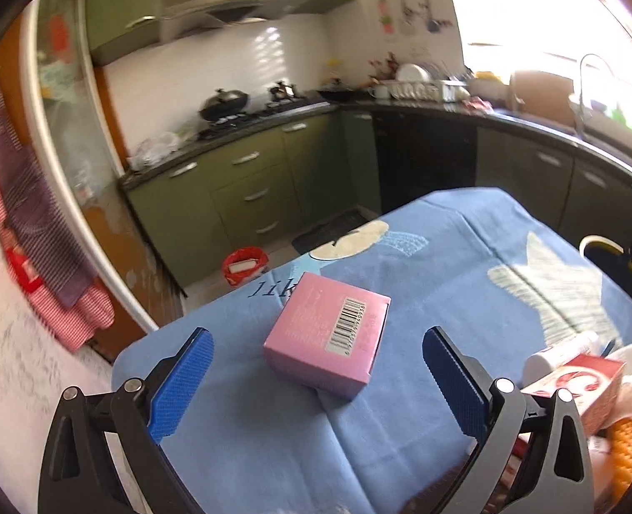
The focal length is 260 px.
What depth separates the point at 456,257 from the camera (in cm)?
28.5

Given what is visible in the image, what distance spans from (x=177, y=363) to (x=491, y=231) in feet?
1.261

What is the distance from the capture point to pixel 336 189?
1.634 metres

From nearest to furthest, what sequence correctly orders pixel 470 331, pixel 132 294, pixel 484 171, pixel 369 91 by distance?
pixel 470 331
pixel 132 294
pixel 484 171
pixel 369 91

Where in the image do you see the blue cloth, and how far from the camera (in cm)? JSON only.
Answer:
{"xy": [442, 278], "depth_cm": 27.0}

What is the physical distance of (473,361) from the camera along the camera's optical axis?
7.7 cm

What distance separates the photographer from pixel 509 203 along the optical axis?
0.339 meters

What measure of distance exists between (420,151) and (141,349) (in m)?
1.217

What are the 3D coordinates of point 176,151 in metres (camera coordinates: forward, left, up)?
(1.191, 0.769, 0.586)

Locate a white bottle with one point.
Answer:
(563, 353)

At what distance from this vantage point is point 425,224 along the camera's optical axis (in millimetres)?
324

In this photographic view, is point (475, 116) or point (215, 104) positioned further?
point (215, 104)

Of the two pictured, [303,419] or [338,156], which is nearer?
[303,419]

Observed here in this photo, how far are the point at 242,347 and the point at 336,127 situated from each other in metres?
1.469

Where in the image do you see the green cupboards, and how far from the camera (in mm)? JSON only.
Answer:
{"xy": [250, 186], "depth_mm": 1326}

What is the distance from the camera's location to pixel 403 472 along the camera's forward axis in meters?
0.132

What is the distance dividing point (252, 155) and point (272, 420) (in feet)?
4.243

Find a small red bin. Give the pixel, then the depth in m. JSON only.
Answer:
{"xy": [245, 266], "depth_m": 1.228}

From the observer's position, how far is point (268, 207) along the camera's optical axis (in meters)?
1.440

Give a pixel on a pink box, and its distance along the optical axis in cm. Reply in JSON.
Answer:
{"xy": [329, 340], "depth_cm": 17.7}

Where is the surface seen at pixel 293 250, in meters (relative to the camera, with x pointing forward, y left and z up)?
(1.572, 0.137, 0.038)

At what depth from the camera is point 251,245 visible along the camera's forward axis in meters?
1.493
